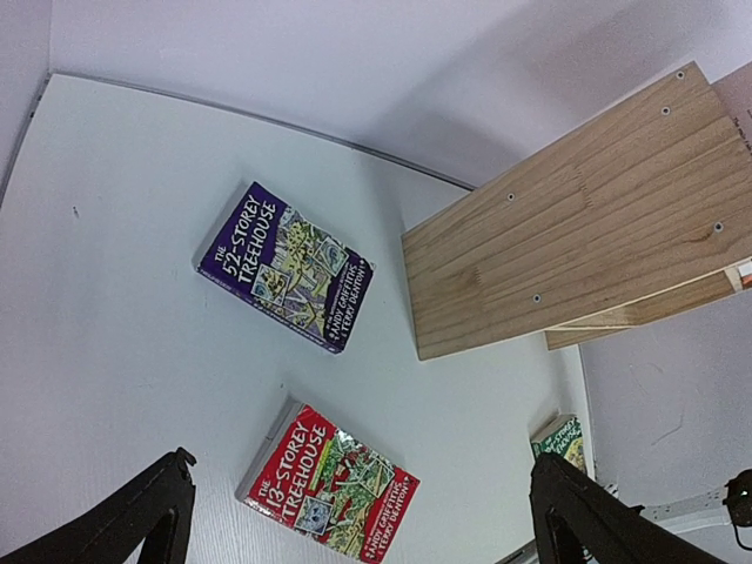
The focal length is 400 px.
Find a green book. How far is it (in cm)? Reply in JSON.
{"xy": [559, 437], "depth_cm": 67.2}
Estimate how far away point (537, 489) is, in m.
0.09
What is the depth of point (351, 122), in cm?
60.4
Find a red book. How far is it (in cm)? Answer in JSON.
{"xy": [317, 481], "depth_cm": 39.8}
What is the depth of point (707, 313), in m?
0.66
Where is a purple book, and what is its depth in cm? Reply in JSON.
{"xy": [270, 257], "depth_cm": 45.5}
